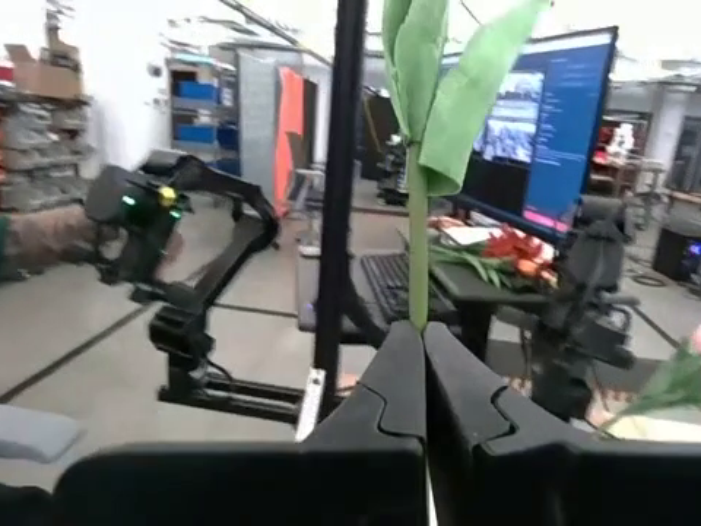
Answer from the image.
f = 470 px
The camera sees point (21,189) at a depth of 136 inches.
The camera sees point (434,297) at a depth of 42 inches.
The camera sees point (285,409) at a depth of 30 inches.
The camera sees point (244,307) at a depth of 134 inches.
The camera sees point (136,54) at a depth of 158 inches.
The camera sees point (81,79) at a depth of 144 inches.
